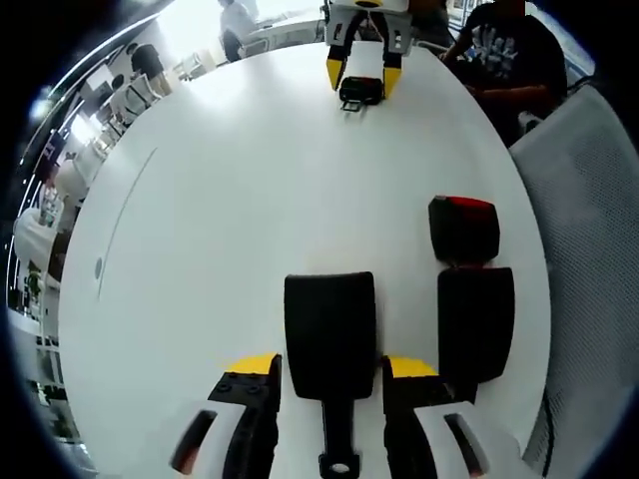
Please determine how far apart the spot at x=472, y=190 and the spot at x=406, y=162 are. (in metres) Return JSON. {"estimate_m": 0.070}
Find the distance between the spot at x=428, y=277 and the spot at x=269, y=273. (in metres) Return JSON. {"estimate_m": 0.121}
How far from the spot at x=328, y=213 is the spot at x=264, y=309, in metres? Return JSON. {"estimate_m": 0.092}
How far away from the viewer does the spot at x=264, y=309 sit, in metres? Return JSON. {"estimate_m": 0.151}
What's the extra depth of the spot at x=406, y=162 beyond the spot at x=428, y=277, in metres? Return JSON. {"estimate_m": 0.036}
